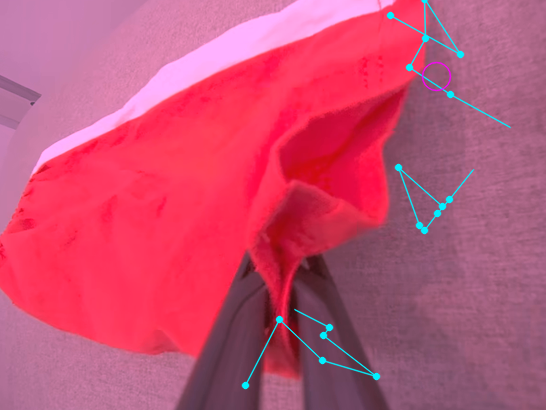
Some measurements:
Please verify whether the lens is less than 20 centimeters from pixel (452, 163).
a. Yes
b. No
a

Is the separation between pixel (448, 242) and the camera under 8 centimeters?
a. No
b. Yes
a

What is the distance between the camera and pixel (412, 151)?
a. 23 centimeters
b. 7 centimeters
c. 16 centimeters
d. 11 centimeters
d

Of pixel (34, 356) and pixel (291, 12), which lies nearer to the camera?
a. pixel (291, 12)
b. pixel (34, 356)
a

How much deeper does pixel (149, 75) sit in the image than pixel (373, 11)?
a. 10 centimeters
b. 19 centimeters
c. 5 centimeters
a

